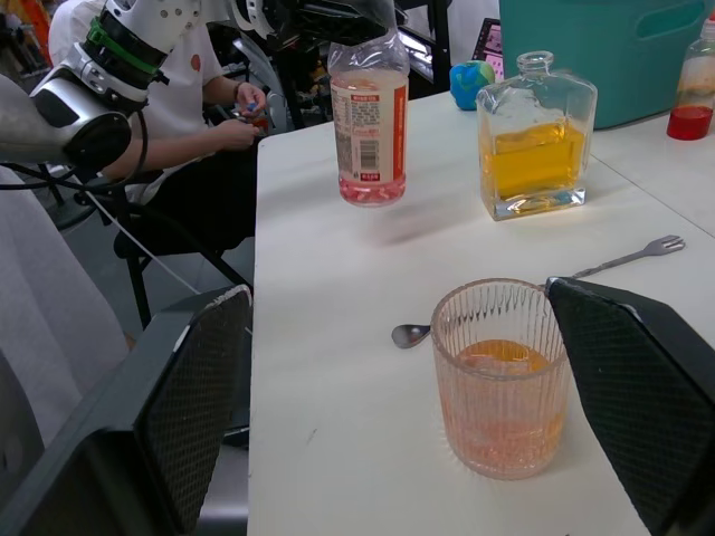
viewer distance to pixel <256, 19>: 353 mm.
viewer distance to pixel <468, 468>: 251 mm.
viewer distance to pixel <539, 275>: 361 mm.
viewer distance to pixel <507, 178>: 410 mm.
viewer distance to pixel <610, 208>: 414 mm.
